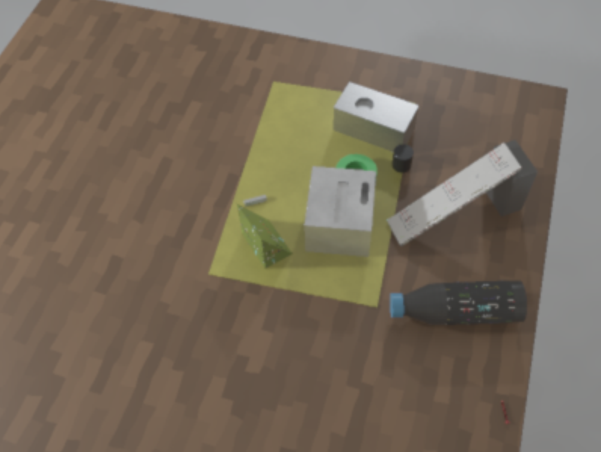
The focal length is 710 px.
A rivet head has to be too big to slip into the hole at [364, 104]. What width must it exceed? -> 0.03 m
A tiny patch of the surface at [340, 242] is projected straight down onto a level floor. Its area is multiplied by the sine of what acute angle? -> 0°
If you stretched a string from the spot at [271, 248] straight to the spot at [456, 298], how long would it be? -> 0.24 m
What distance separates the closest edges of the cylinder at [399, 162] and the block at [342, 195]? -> 0.06 m
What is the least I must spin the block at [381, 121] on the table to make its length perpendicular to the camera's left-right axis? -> 61°
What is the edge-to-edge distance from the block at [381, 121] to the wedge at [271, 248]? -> 0.18 m
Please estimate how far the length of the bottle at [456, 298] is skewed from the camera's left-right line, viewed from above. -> 1°
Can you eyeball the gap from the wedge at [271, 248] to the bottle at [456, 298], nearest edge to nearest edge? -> 0.15 m
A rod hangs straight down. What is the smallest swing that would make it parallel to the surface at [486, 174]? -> 59°
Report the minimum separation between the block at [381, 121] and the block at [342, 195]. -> 0.09 m
